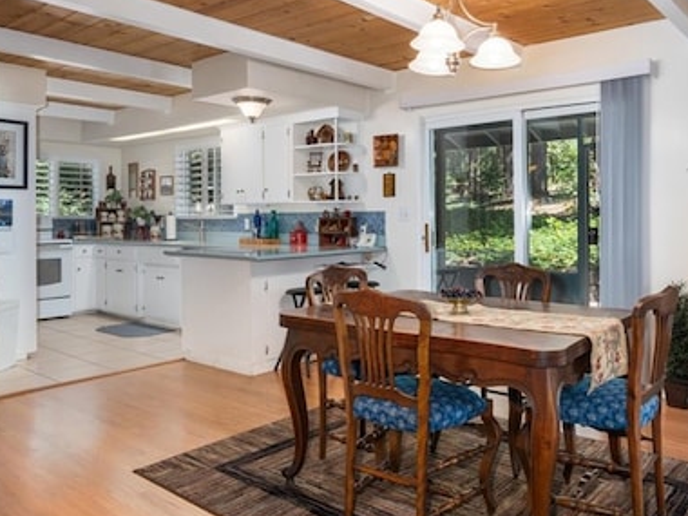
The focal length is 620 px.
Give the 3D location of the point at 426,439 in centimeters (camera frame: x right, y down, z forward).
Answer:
(30, 64, 222)

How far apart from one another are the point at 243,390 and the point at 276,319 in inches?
27.6

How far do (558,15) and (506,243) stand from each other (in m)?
1.75

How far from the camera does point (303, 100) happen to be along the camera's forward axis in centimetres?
505

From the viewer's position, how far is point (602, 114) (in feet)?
13.1

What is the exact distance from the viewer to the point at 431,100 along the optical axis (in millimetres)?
4850

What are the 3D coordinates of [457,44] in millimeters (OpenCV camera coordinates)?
(470, -884, 2468)

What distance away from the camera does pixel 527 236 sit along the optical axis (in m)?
4.58

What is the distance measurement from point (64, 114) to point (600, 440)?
21.6ft

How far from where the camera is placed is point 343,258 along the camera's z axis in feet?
17.8

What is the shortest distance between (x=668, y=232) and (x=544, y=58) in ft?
5.02

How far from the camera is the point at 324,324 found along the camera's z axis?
2622mm

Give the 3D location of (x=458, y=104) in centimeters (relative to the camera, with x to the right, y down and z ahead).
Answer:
(93, -123, 480)

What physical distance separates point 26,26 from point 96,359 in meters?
2.63

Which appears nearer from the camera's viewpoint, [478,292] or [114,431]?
[478,292]

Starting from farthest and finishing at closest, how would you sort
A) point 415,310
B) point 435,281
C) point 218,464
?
point 435,281 → point 218,464 → point 415,310

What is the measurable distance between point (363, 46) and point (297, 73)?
2.17ft

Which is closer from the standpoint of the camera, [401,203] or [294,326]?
[294,326]

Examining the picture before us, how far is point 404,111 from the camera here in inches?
206

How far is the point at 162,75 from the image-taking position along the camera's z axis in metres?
5.26

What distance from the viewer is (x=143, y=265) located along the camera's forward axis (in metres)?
7.03

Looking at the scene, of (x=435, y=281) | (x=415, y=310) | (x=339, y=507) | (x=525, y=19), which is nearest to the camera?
(x=415, y=310)

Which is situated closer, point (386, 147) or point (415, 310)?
point (415, 310)
